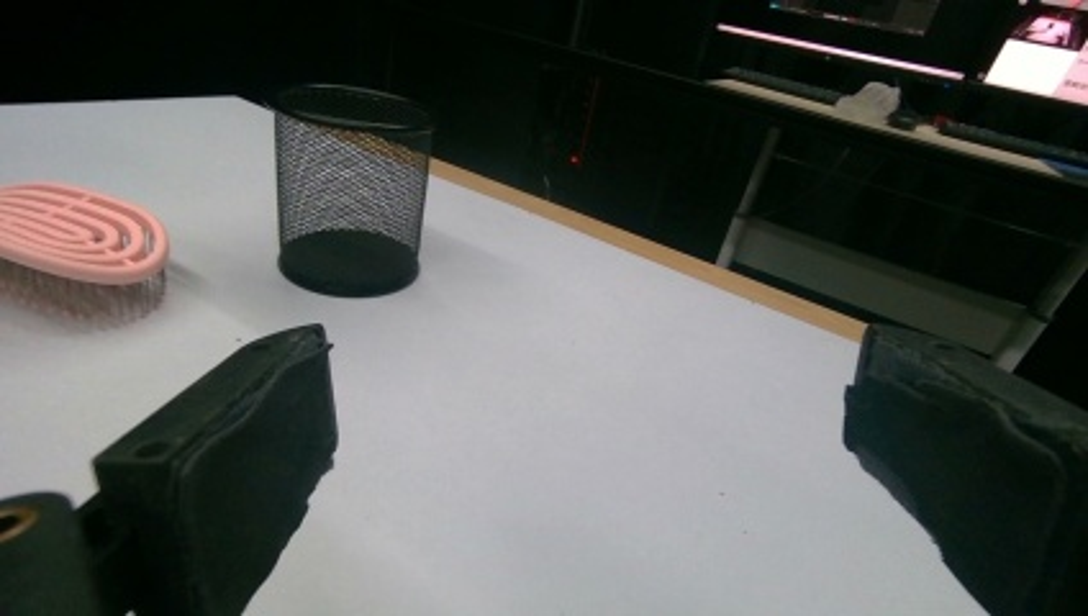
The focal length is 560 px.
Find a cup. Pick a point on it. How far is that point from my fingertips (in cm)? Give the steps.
Where the fingertips would meet: at (586, 340), depth ≈ 11.2 cm
Cup: at (352, 132), depth ≈ 26.9 cm
Ahead = object depth − fingertip depth = 26.9 − 11.2 = 15.7 cm
Right of the fingertips ≈ -10.1 cm
Down from the fingertips ≈ -9.2 cm
Distance = √(ahead² + right² + down²) = √(15.7² + (-10.1)² + (-9.2)²) = 20.8 cm
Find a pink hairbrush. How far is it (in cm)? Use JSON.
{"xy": [85, 247], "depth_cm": 25.0}
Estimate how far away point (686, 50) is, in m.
1.530
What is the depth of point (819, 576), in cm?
21.3
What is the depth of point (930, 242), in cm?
150.3
